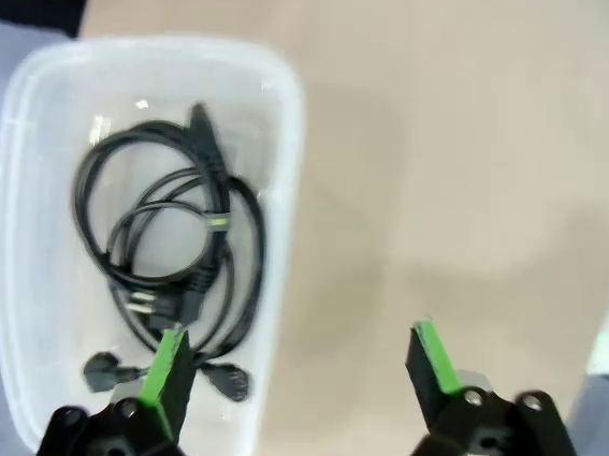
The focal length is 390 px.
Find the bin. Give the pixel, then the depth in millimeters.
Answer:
[287, 114], 208 millimeters

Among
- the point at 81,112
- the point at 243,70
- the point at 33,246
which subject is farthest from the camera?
the point at 81,112

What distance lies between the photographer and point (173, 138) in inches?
10.63

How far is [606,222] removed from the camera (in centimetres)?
33.2

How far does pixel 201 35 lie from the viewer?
30.6cm

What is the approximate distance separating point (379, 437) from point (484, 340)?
0.147 meters

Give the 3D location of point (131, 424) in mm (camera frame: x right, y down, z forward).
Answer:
(-44, 49, 83)

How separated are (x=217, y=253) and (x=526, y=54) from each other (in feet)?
1.108

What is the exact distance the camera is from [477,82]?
1.024 ft

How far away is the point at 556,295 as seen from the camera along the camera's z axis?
34.2cm

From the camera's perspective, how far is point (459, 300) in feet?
1.117

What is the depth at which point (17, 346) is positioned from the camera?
0.784 feet

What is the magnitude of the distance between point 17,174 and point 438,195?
341 mm

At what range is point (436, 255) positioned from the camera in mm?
334

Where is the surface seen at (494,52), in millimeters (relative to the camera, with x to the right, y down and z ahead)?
(177, -165, 307)

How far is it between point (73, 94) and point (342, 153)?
0.748ft

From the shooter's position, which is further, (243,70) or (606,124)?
(606,124)

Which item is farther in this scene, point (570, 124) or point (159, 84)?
point (570, 124)
